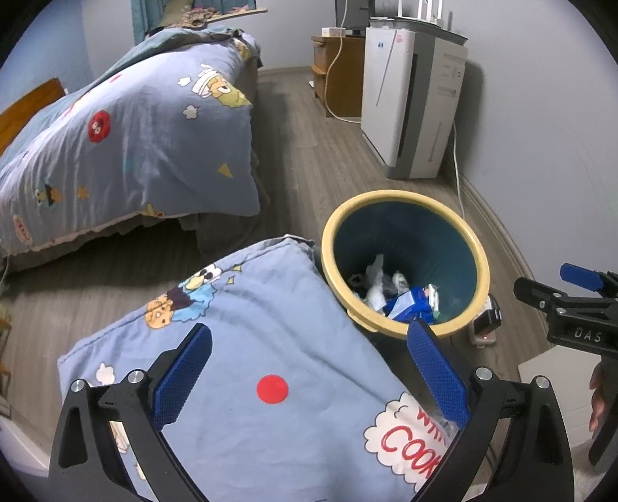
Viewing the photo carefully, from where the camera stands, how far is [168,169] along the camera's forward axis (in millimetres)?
411

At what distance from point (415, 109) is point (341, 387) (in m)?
0.79

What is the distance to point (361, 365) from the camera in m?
0.25

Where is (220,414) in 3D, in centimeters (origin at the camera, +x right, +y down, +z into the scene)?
(-10.5, 19.2, 22.7)

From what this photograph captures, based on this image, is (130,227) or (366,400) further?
(130,227)

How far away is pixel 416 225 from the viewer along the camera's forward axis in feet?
1.39

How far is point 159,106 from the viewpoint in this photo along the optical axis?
345mm

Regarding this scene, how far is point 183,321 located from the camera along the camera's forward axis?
29.9 cm

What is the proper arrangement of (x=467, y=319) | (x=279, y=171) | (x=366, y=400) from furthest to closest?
(x=279, y=171) > (x=467, y=319) > (x=366, y=400)

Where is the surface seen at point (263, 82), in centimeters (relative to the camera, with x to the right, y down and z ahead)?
(-45.8, -169.7, 199.2)

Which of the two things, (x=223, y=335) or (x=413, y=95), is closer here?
(x=223, y=335)

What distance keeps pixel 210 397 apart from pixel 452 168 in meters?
1.03

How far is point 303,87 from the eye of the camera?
1.75m

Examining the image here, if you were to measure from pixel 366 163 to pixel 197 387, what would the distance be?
3.095 ft

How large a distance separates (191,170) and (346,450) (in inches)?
20.45

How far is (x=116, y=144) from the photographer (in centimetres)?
36.4

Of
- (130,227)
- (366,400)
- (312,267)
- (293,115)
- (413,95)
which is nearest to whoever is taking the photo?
(366,400)

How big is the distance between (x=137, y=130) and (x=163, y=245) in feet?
1.38

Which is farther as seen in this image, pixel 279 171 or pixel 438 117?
pixel 279 171

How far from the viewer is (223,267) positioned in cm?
34.3

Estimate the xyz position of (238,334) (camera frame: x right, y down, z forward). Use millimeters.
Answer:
(-90, 106, 287)

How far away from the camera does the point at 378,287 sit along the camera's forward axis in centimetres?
46.8

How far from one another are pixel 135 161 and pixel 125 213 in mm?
145
